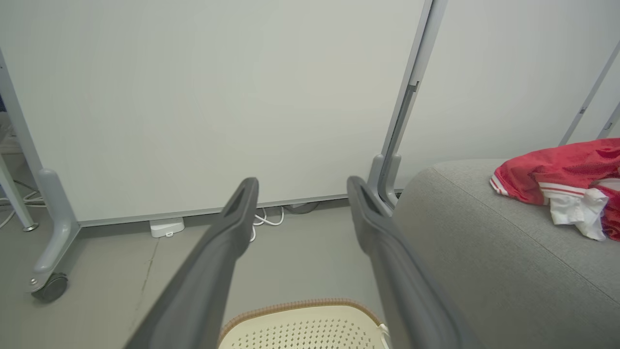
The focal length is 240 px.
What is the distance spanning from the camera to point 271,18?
546 mm

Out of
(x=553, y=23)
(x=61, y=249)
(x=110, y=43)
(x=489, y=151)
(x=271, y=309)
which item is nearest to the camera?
(x=271, y=309)

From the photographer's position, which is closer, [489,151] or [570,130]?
[489,151]

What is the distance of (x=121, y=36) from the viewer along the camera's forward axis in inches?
18.54

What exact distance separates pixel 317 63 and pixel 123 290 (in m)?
0.76

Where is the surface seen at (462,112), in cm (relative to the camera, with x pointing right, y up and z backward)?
(57.7, 21.1, -88.6)

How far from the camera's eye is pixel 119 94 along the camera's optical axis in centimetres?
51.8

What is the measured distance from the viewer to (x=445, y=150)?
965 mm

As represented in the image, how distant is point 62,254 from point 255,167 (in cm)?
52.7

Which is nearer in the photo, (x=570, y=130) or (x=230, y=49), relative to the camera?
(x=230, y=49)

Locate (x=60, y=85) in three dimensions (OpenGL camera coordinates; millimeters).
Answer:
(-534, 176, -472)

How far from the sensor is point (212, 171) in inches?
26.91

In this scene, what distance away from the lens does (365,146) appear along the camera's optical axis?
82.4cm

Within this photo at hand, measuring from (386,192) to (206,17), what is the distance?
2.667 feet

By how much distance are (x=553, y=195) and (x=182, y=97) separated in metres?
0.78

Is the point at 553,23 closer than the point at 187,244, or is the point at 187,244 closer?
the point at 187,244

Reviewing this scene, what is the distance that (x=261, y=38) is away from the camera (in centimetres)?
56.1

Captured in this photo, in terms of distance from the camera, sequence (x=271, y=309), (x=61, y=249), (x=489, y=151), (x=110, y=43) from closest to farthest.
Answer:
(x=271, y=309) < (x=110, y=43) < (x=61, y=249) < (x=489, y=151)

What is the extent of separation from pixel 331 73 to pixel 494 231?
20.75 inches

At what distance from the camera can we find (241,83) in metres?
0.59

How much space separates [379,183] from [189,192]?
0.68 m

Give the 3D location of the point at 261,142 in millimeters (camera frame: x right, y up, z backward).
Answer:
(-142, 73, -690)

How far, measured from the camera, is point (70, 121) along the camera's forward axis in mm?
510
